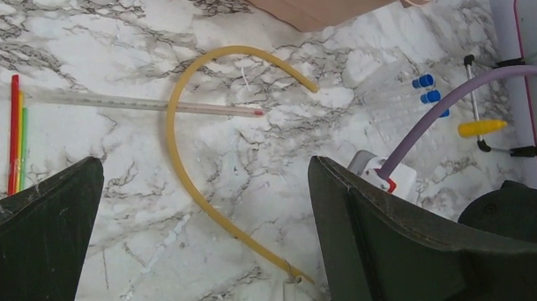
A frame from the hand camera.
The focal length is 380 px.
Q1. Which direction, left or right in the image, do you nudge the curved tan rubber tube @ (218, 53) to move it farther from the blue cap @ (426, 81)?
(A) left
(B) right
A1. A

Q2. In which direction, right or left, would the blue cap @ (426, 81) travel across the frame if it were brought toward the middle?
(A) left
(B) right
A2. A

